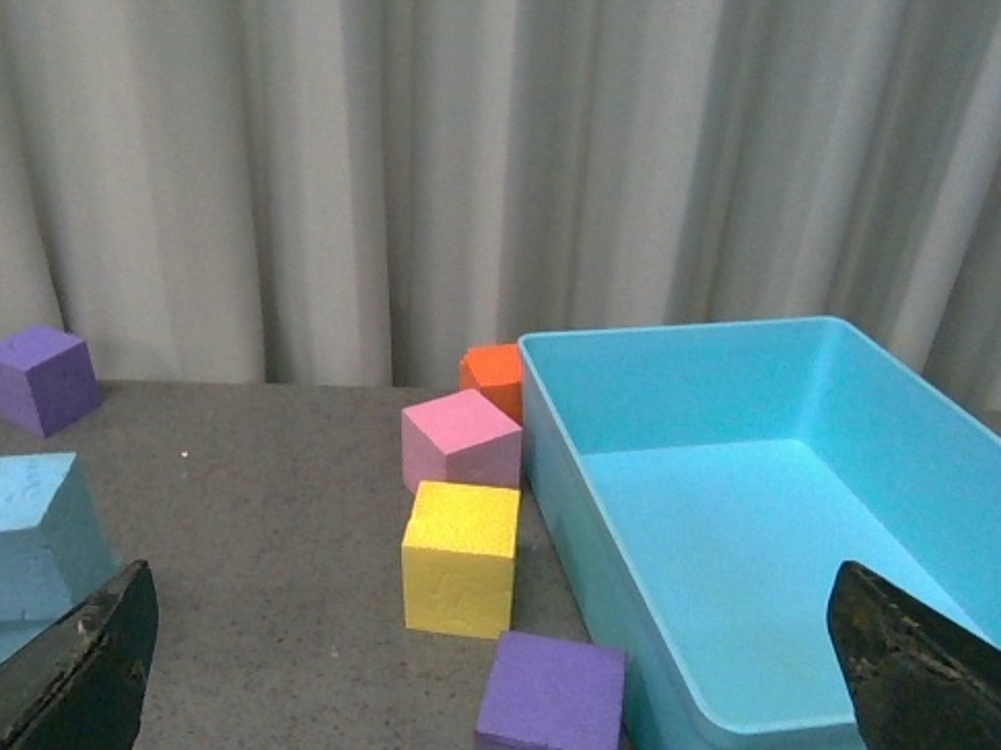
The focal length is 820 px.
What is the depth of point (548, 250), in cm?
71.0
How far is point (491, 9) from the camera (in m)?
0.580
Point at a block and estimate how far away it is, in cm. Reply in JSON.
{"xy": [553, 707], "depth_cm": 34.5}
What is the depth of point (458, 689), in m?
0.429
